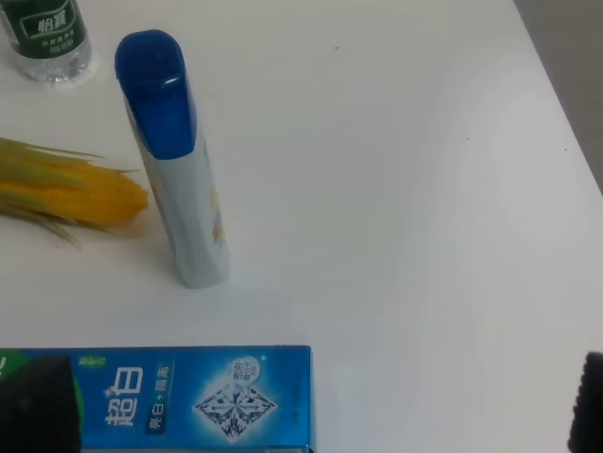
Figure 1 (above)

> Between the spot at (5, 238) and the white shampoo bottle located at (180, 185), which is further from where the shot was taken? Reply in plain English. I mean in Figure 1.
The spot at (5, 238) lies farther out.
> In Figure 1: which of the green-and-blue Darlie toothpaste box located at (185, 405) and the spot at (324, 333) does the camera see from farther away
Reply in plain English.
The spot at (324, 333), by depth.
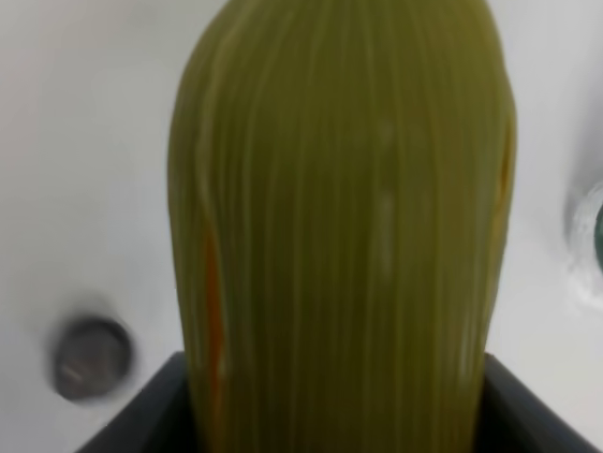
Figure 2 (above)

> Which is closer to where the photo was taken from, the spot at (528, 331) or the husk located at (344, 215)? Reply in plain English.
I'd say the husk located at (344, 215).
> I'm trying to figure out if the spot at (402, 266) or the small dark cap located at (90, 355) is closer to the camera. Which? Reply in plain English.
The spot at (402, 266) is closest.
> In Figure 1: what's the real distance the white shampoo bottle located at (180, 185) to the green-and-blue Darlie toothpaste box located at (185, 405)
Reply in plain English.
Looks like 116 mm.
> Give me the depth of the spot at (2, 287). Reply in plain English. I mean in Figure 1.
Looks like 437 mm.
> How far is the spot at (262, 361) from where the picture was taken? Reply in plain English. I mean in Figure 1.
Roughly 361 mm from the viewpoint.
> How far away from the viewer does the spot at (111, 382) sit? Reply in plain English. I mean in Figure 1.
Roughly 354 mm.
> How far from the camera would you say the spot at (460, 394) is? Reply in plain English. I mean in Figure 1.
Its depth is about 392 mm.
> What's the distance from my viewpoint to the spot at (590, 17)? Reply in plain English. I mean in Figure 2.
I'd estimate 301 mm.
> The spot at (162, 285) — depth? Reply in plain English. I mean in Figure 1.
About 439 mm from the camera.
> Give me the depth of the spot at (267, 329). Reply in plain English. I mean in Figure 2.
Looks like 88 mm.
